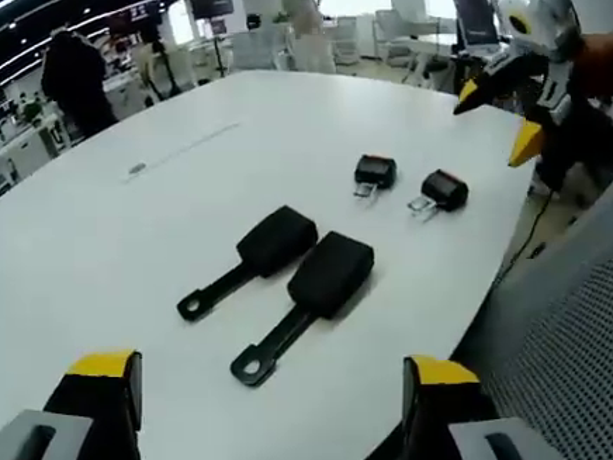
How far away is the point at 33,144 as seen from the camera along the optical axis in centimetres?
170.1

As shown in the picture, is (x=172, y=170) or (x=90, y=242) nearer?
(x=90, y=242)

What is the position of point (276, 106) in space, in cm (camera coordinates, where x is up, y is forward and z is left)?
(28.1, 63.6, 6.4)

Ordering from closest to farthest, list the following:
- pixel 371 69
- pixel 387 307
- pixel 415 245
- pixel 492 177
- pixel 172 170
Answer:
1. pixel 387 307
2. pixel 415 245
3. pixel 492 177
4. pixel 172 170
5. pixel 371 69

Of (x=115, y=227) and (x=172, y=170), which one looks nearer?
(x=115, y=227)

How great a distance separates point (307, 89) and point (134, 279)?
614 mm

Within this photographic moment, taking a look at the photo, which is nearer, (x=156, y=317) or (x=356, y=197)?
(x=156, y=317)

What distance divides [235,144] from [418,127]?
1.094ft

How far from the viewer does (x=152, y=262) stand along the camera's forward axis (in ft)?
1.050

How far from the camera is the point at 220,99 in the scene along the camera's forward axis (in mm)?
763

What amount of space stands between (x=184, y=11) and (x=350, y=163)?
584.8 centimetres

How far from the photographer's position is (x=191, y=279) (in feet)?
0.972

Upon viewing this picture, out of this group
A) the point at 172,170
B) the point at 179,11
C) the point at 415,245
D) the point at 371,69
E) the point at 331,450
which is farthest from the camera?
the point at 179,11

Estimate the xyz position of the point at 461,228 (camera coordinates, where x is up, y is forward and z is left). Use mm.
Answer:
(-1, 301, -174)

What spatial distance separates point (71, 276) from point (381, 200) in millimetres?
427

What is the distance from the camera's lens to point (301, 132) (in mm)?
512

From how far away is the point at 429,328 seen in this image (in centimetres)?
22.7

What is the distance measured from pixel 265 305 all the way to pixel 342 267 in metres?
0.079

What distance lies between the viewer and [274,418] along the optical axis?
0.619 ft

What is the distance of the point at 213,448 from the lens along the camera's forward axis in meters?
0.171

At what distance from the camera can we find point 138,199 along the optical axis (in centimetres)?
42.9

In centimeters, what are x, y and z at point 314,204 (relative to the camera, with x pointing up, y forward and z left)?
(3.0, 36.1, -1.0)

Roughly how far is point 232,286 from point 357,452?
189 mm
